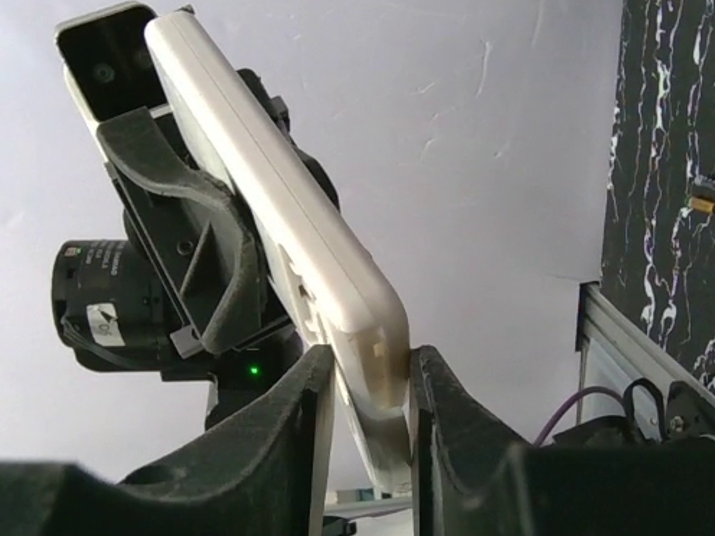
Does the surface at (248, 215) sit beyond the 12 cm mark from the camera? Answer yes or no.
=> Yes
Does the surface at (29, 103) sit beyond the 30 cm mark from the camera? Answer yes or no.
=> Yes
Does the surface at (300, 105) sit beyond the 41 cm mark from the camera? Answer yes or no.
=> Yes
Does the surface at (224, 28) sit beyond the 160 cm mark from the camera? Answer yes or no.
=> No
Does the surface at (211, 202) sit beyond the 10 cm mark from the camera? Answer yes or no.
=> Yes
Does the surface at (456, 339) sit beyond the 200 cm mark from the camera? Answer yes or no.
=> No
